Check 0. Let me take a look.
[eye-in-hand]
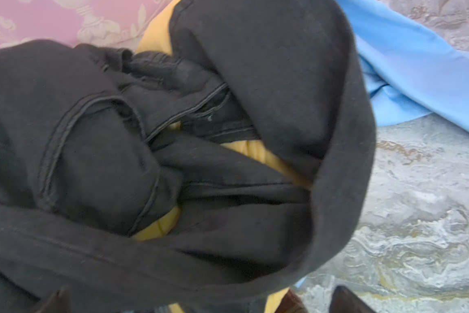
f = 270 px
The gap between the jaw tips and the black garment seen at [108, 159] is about 4.5 in.
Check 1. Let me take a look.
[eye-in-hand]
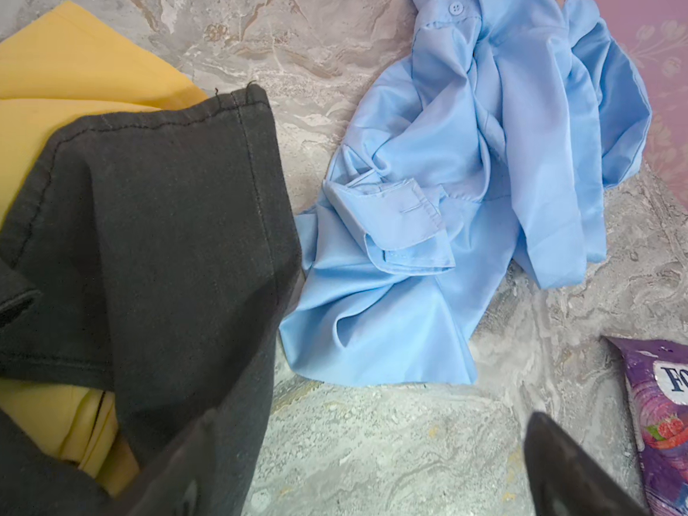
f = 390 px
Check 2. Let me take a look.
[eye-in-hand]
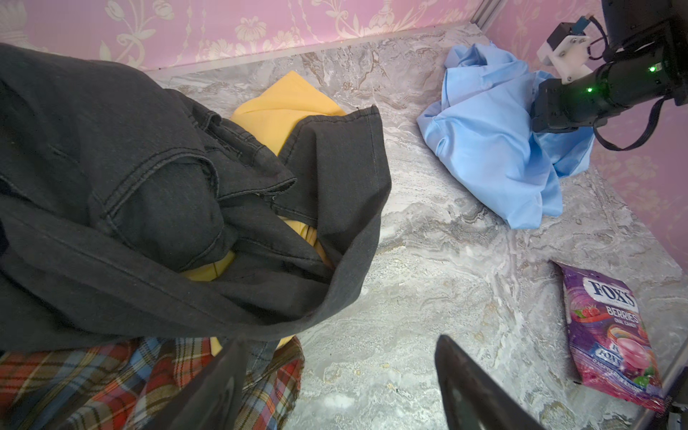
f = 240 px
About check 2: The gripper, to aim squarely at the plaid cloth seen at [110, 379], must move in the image down.
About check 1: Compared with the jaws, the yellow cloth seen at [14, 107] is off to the left.
